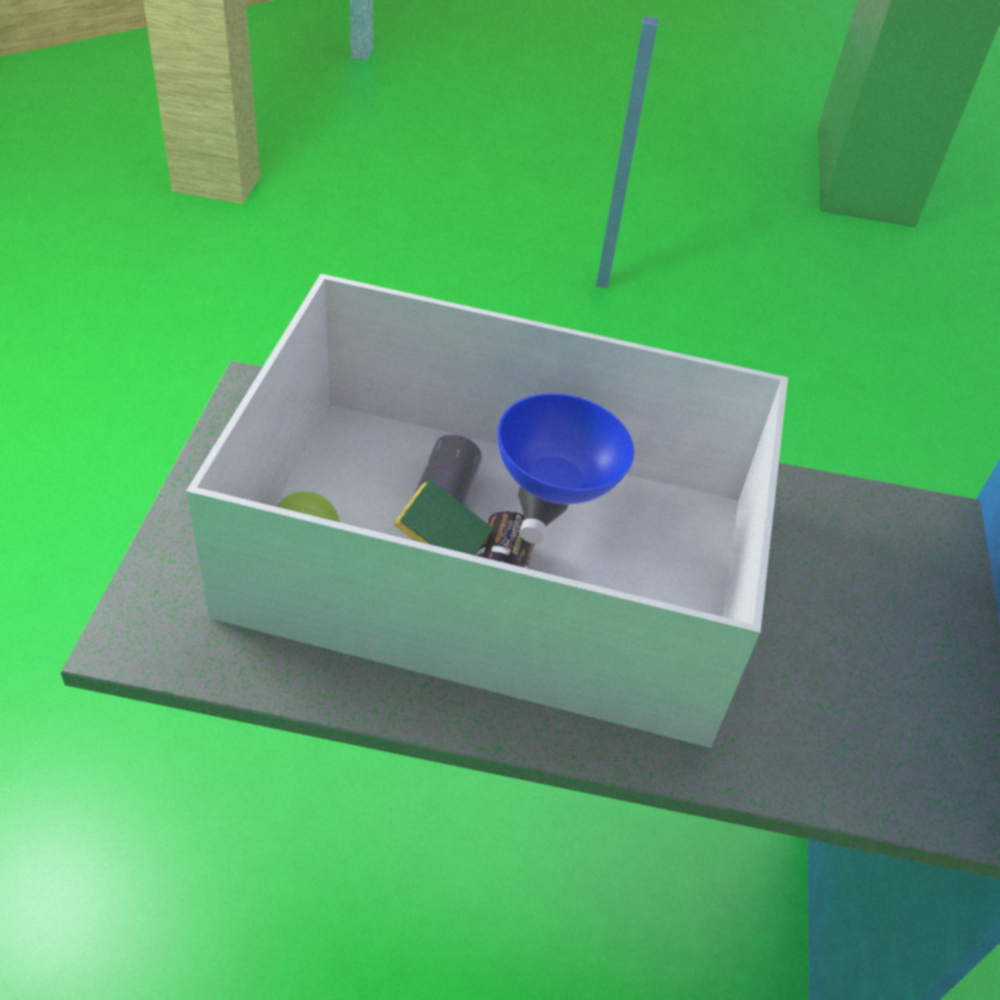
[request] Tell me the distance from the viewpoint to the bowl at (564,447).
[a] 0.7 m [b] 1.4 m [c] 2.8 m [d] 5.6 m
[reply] b
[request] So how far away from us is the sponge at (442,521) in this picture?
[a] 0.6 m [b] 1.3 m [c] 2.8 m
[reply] b
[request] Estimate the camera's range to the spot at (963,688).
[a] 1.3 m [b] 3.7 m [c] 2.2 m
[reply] a
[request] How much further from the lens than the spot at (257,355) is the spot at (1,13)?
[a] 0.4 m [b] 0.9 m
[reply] b
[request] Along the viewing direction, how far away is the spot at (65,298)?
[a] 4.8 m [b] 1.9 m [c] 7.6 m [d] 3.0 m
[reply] d
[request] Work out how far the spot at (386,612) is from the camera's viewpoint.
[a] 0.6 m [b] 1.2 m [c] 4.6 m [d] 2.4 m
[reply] b
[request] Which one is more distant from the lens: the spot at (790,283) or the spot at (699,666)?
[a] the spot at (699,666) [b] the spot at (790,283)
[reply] b
